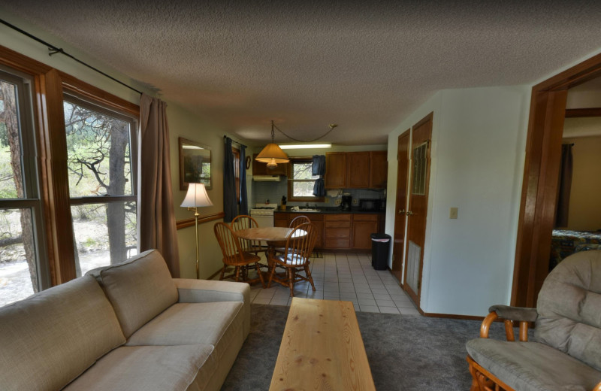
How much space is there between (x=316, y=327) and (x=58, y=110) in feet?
7.27

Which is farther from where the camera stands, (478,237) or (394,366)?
(478,237)

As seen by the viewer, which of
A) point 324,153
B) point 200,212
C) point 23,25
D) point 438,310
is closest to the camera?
point 23,25

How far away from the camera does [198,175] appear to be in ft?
9.46

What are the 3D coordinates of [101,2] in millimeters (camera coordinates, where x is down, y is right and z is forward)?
(-982, -1017, 1076)

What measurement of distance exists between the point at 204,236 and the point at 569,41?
384 centimetres

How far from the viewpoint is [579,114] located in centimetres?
197

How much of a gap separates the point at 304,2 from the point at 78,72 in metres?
1.68

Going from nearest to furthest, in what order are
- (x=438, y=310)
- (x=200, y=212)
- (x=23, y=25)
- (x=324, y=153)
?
(x=23, y=25) → (x=438, y=310) → (x=200, y=212) → (x=324, y=153)

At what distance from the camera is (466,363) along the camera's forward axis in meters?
1.66

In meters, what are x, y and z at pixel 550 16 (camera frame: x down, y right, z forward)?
(-0.94, 1.31, 1.11)

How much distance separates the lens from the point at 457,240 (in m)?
2.13

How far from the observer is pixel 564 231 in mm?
2924

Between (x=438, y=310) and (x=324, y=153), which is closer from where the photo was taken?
(x=438, y=310)

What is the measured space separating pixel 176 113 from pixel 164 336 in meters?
2.28

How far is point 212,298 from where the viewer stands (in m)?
1.73

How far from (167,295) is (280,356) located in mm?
1013

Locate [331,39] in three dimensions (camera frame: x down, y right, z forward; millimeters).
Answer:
(-970, 194, 1313)

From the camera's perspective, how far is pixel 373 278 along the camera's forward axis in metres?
3.20

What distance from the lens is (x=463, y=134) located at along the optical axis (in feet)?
6.69

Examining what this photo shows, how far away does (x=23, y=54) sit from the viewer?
4.00ft

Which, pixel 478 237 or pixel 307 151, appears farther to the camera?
pixel 307 151

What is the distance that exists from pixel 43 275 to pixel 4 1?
154 centimetres
